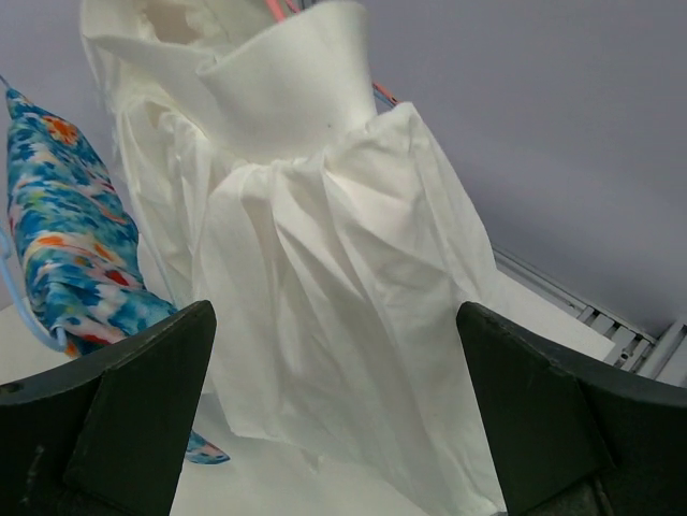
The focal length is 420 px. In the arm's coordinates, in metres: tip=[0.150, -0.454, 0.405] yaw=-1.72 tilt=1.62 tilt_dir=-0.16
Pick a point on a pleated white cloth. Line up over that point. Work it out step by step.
Pleated white cloth: at (322, 280)
Spot straight below the gripper: (341, 332)
Error right in the picture ≈ -0.006 m
Error up in the picture ≈ 0.011 m
Picture right, in the arm's axes = (cos(yaw), sin(yaw)) = (cos(-1.72), sin(-1.72)) = (-0.149, -0.989)
Picture up, in the arm's axes = (-sin(yaw), cos(yaw)) = (0.989, -0.149)
Move = error right × picture right + error up × picture up = -0.006 × (-0.149, -0.989) + 0.011 × (0.989, -0.149) = (0.012, 0.004) m
New position = tip + move = (0.150, -0.454) + (0.012, 0.004) = (0.162, -0.450) m
Distance to move = √(0.012² + 0.004²) = 0.013 m
Lined up before the move (within 0.02 m)? 0.013 < 0.02, so yes
